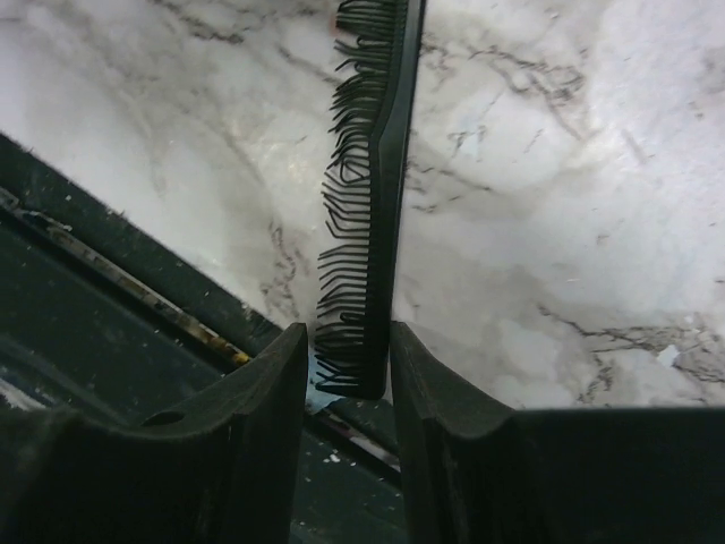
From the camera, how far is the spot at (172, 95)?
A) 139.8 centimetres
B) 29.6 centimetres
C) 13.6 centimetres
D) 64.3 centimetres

C

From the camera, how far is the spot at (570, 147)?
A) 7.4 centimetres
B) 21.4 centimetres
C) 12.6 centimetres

C

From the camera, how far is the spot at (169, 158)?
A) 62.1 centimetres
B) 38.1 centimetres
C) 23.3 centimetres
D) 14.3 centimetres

D

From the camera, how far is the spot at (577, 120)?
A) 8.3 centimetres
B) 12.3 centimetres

B

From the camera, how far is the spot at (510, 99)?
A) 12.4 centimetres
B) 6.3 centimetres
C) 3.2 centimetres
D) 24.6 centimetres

A

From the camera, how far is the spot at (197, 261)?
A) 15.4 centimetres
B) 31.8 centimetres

A

